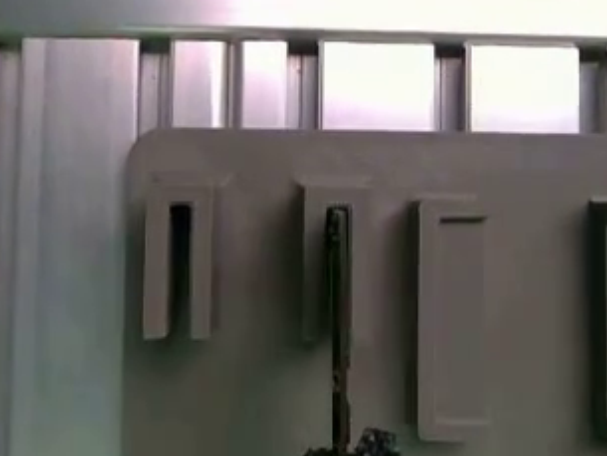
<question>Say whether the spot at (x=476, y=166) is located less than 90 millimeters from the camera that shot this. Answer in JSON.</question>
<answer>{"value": false}</answer>
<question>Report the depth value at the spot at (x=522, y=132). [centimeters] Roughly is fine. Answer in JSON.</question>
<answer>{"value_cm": 21}</answer>
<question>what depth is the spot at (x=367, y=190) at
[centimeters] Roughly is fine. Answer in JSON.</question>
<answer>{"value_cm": 20}</answer>
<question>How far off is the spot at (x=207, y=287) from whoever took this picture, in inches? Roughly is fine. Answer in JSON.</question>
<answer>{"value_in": 7}</answer>
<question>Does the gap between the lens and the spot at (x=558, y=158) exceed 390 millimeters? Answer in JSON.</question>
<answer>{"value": false}</answer>
